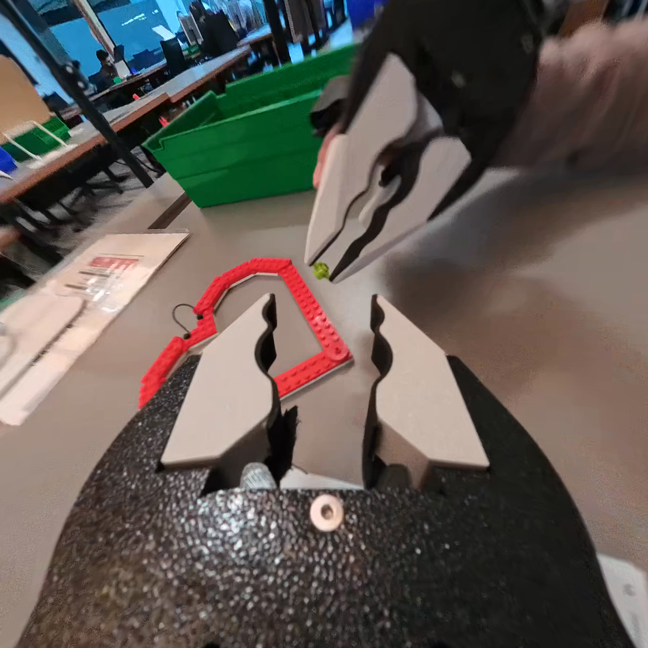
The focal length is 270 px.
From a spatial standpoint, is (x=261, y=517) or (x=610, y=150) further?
(x=610, y=150)

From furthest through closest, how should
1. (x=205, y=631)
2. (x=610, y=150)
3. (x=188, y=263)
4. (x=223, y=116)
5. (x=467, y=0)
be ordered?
(x=223, y=116) > (x=188, y=263) > (x=610, y=150) > (x=467, y=0) > (x=205, y=631)

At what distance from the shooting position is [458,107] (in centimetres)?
14.2

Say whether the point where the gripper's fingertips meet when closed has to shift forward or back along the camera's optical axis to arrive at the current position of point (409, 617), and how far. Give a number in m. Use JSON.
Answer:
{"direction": "back", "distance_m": 0.113}

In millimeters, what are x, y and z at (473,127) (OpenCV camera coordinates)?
(81, -106, 147)

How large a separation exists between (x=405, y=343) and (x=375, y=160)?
10.0 cm

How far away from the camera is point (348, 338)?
0.21 m

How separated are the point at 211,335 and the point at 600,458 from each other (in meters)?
0.27

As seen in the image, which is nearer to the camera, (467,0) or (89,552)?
(89,552)

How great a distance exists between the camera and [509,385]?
0.16m

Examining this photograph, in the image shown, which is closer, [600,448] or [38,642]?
[38,642]

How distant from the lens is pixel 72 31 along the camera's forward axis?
4.84 m

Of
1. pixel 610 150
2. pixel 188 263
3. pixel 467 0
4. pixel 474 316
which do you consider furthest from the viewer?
pixel 188 263

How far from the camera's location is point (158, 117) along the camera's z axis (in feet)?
5.73

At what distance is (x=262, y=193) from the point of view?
15.66 inches

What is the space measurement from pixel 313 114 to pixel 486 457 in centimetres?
18.8

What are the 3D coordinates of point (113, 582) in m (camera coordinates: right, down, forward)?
(-0.032, 0.040, 0.042)

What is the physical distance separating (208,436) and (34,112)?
2082 mm

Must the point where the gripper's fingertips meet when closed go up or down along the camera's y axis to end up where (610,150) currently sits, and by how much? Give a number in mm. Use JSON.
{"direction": "up", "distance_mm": 129}

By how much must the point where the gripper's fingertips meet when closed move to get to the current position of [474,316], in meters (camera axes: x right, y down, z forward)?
(0.109, 0.010, 0.045)

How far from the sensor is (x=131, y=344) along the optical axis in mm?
282

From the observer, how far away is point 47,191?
4.279 feet

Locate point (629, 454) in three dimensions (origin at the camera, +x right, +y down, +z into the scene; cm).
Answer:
(14.7, 6.3, 13.1)

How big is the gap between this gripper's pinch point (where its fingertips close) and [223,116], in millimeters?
537

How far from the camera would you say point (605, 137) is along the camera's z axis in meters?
0.22

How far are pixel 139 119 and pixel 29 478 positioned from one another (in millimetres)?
2165

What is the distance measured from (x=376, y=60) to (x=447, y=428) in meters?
0.16
